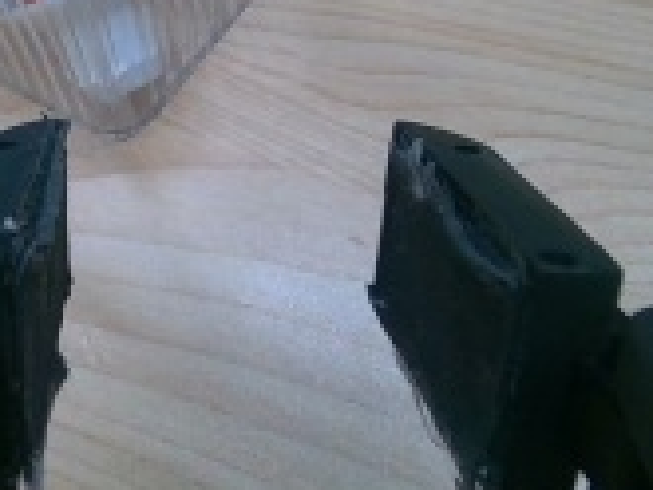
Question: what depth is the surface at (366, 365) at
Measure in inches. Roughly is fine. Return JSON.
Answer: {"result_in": 7}

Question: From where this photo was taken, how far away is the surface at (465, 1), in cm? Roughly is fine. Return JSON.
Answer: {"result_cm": 21}

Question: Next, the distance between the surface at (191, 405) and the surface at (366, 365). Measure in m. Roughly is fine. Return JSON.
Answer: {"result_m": 0.03}

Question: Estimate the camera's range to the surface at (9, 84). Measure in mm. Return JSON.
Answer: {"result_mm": 191}

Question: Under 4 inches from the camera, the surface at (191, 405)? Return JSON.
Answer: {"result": false}

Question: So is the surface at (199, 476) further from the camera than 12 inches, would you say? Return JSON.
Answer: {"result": false}

